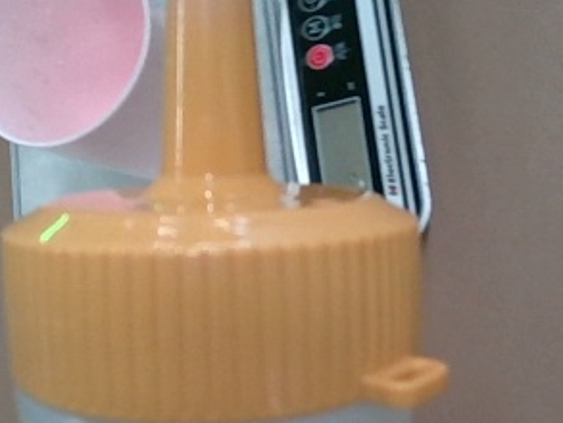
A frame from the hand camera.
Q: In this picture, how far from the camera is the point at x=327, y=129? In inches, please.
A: 13.4 inches
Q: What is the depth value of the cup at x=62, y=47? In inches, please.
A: 12.5 inches
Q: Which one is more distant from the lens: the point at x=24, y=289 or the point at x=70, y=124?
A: the point at x=70, y=124
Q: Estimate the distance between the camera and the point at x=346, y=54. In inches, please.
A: 13.5 inches
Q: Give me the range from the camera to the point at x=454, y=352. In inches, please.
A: 12.5 inches
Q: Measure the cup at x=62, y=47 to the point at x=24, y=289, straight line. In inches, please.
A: 10.1 inches
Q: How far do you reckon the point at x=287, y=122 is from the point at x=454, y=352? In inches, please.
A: 5.0 inches
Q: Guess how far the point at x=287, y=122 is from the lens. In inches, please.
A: 13.5 inches
